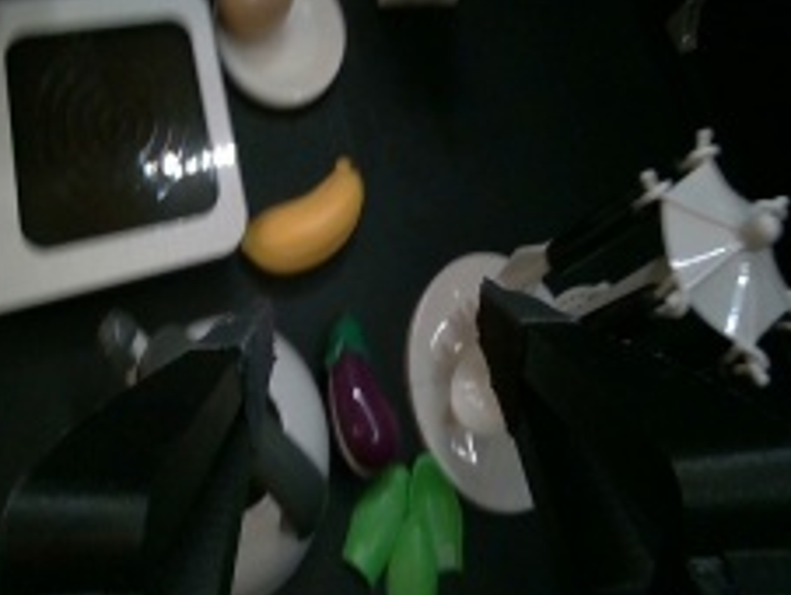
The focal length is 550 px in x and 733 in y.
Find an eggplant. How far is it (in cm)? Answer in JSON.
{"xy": [365, 400], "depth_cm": 35.1}
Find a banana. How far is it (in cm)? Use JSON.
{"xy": [309, 218], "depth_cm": 39.2}
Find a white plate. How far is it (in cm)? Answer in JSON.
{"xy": [428, 376], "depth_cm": 40.5}
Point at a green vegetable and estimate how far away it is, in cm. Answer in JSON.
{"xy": [411, 547], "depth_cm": 36.5}
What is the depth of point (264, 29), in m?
0.426
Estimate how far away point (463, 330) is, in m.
0.419
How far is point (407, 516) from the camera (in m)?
0.374
